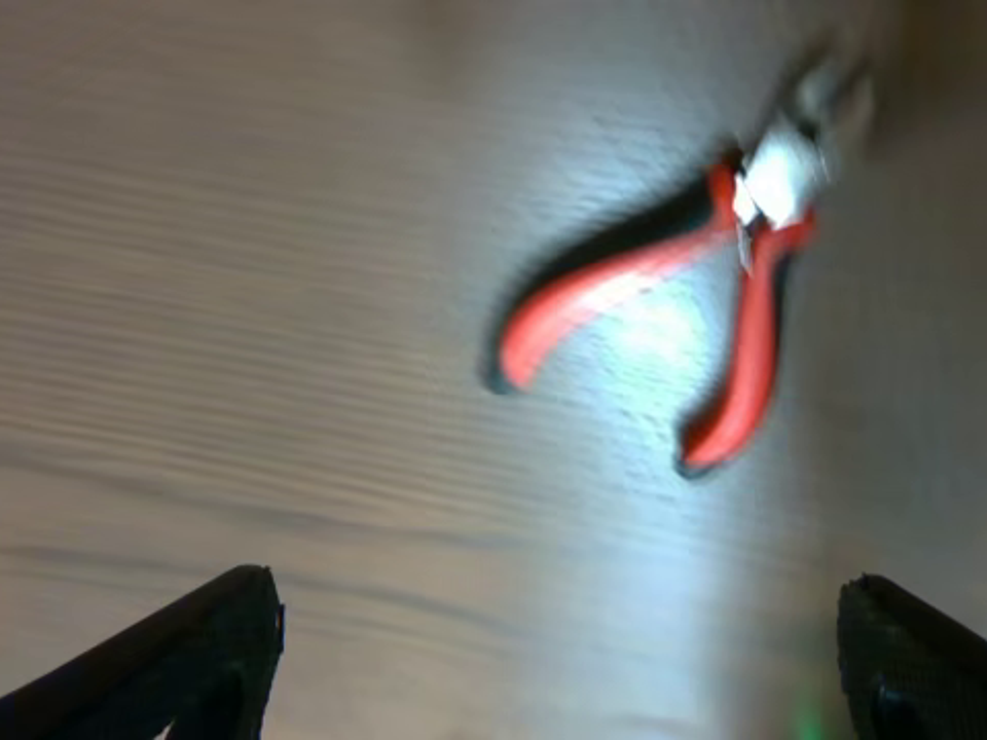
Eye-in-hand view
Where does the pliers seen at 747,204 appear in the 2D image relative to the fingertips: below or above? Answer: above
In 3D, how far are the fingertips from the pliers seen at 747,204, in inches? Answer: about 3.6 inches
